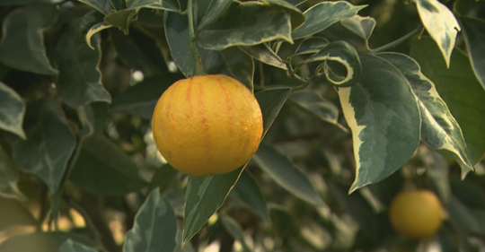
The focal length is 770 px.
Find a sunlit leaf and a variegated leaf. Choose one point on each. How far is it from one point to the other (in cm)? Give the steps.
Sunlit leaf: pixel (224, 184), depth ≈ 49.5 cm
Variegated leaf: pixel (381, 121), depth ≈ 45.3 cm
Gap across the image ≈ 10.2 cm
Depth gap = 49.5 - 45.3 = 4.2 cm
Distance = √(gap across the image² + depth gap²) = √(10.2² + 4.2²) = 11.0 cm
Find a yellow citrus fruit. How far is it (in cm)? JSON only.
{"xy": [207, 125], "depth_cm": 44.0}
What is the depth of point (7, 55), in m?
0.587
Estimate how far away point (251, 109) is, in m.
0.450
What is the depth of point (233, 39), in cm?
43.6
